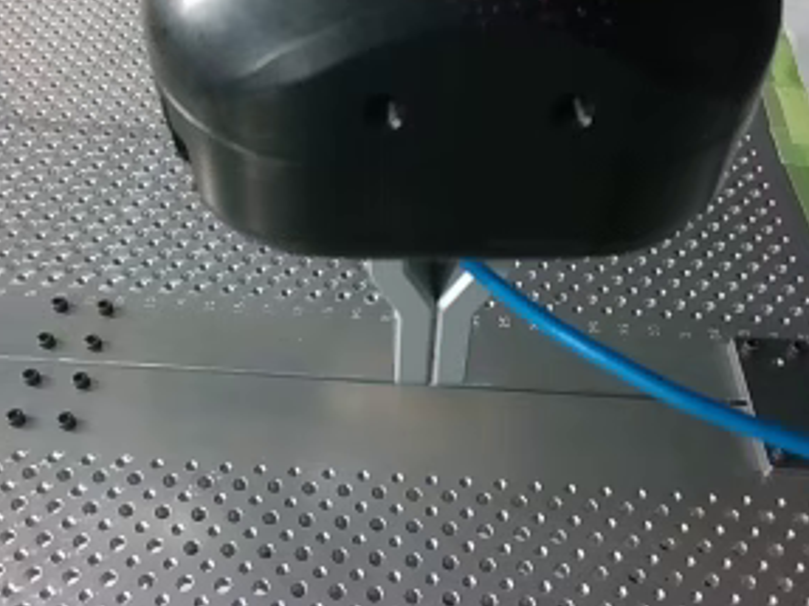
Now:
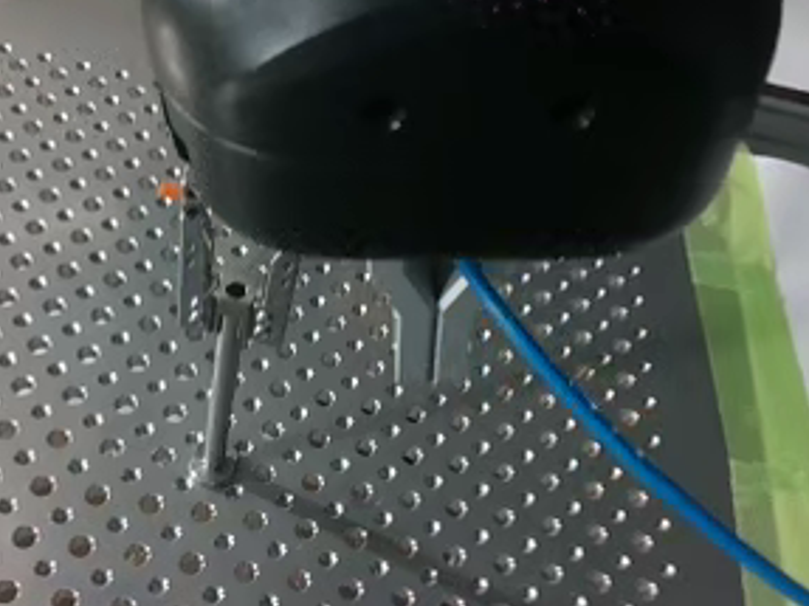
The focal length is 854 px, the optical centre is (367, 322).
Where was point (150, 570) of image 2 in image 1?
out of view
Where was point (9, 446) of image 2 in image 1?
out of view
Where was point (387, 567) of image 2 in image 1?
out of view
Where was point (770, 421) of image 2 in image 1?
out of view
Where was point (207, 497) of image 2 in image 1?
out of view
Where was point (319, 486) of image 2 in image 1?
out of view
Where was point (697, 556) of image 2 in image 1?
out of view
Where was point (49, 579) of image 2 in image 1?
out of view
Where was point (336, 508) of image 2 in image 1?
out of view
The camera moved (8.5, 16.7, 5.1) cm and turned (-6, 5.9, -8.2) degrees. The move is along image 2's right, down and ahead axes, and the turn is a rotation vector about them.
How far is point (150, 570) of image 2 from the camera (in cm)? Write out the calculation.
Match in image 1: out of view, so can't triangulate
Depth by eye ≈ 31.4 cm
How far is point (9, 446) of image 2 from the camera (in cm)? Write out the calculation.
Match in image 1: out of view, so can't triangulate
Depth by eye ≈ 32.8 cm
